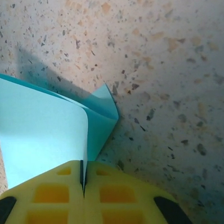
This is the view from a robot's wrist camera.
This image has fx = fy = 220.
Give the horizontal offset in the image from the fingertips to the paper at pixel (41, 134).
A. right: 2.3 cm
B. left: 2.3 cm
B
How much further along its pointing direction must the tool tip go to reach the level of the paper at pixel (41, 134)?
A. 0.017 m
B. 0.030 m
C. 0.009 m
B
